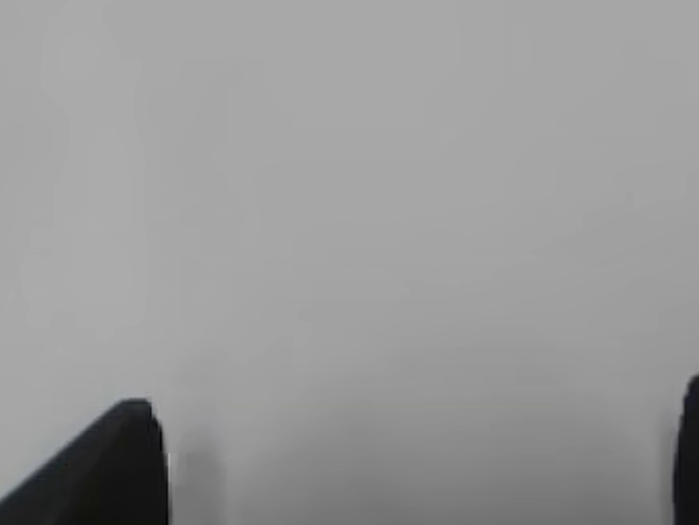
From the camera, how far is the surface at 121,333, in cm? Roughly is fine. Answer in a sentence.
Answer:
In this image, the depth of the surface at 121,333 is roughly 16 centimeters.
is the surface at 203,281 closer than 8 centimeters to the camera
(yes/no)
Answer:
No.
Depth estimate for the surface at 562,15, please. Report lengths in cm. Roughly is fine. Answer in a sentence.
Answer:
The surface at 562,15 is at a depth of 20 centimeters.
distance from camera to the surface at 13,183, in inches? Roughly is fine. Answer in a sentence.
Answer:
The surface at 13,183 appears at a camera distance of 7 inches.
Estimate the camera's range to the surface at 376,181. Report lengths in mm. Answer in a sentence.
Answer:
The depth of the surface at 376,181 is 173 millimeters.
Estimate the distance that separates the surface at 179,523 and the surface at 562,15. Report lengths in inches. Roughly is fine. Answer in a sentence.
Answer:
The real-world distance between the surface at 179,523 and the surface at 562,15 is approximately 5 inches.
